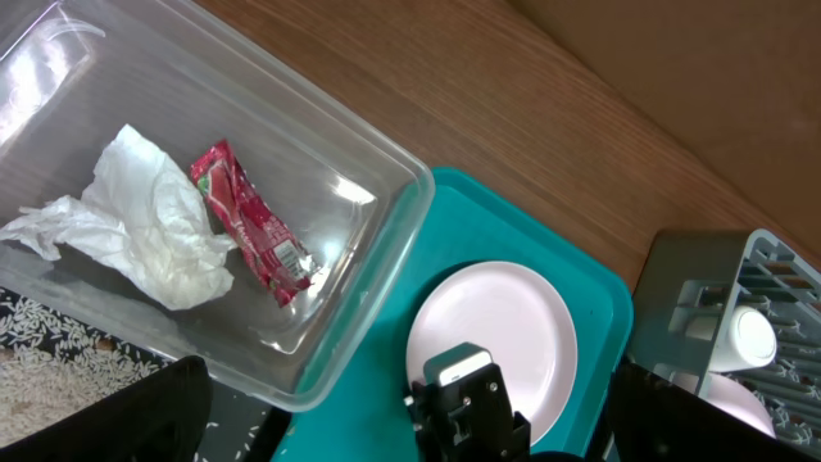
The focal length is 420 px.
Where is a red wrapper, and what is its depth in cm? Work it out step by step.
Location: (277, 258)
Edge pixels: (203, 157), (301, 290)
Size in the image = √((301 − 203)² + (290 − 157)²) = 165 px
Real size ≈ 12.8 cm
Depth = focal length × real size ÷ size in the image = 420 × 12.8 ÷ 165 = 32.6 cm
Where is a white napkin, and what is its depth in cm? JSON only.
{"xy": [135, 223], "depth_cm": 28.5}
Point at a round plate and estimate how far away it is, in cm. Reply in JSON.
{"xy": [497, 308], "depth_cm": 41.8}
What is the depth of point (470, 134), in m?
0.427
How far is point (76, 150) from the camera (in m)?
0.310
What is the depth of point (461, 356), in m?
0.272
